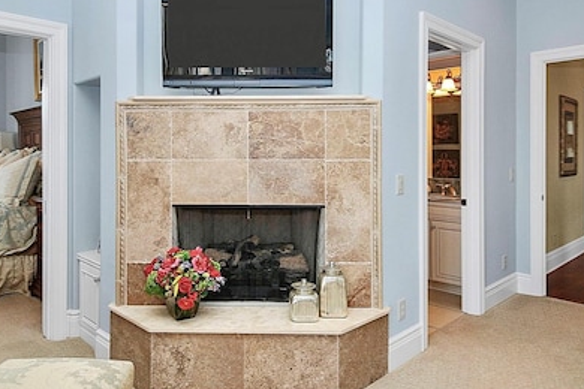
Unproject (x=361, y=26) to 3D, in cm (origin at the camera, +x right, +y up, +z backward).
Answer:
(39, 96, -286)

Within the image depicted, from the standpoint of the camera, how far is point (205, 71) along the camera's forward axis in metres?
2.78

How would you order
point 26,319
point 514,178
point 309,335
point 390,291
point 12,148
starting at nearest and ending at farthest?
point 309,335
point 390,291
point 26,319
point 514,178
point 12,148

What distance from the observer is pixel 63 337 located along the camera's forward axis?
3.34m

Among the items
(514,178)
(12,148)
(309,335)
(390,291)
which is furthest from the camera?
(12,148)

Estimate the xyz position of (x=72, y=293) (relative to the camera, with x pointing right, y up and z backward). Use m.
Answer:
(-1.47, -0.66, -3.35)

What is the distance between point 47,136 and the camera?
10.4 ft

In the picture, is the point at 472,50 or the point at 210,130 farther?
the point at 472,50

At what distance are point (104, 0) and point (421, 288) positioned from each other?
2567 mm

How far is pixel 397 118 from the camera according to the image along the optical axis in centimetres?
294

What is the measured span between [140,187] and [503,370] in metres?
2.27

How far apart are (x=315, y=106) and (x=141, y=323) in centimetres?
144

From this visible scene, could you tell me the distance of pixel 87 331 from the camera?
3.26 metres

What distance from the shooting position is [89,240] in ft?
11.1

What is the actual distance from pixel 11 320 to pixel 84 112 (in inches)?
65.3

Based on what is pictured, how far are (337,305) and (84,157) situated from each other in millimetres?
1910

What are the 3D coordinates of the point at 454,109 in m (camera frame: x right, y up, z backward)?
(1.67, 0.88, -5.28)

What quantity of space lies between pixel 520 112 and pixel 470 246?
1315 mm

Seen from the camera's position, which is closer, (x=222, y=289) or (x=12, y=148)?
(x=222, y=289)

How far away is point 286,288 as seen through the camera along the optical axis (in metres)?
2.92

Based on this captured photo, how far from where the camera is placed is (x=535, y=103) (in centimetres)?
429

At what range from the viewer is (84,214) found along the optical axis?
11.0 feet

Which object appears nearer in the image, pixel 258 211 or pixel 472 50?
pixel 258 211
